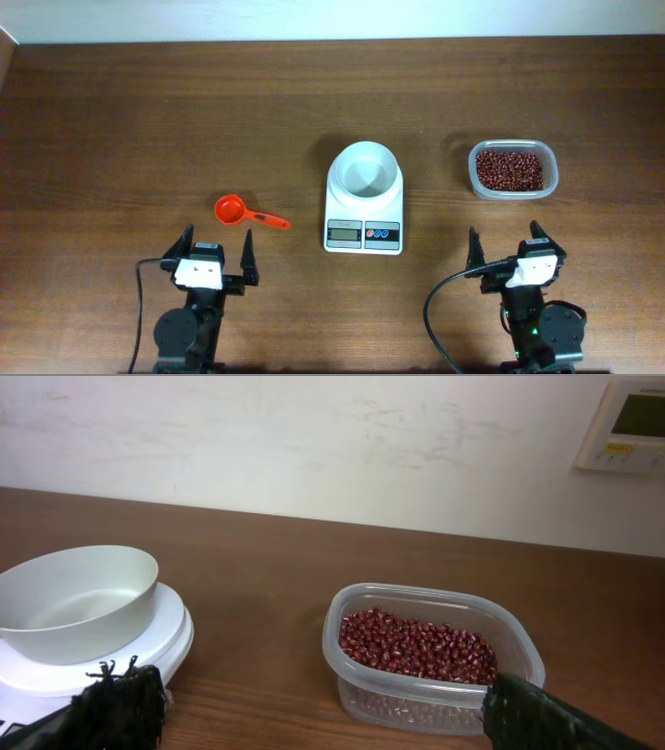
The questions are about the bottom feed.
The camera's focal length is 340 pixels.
the tub at (431, 651) from gripper fingertips = 214 mm
fingertip distance (the bowl at (77, 601)) = 317 mm
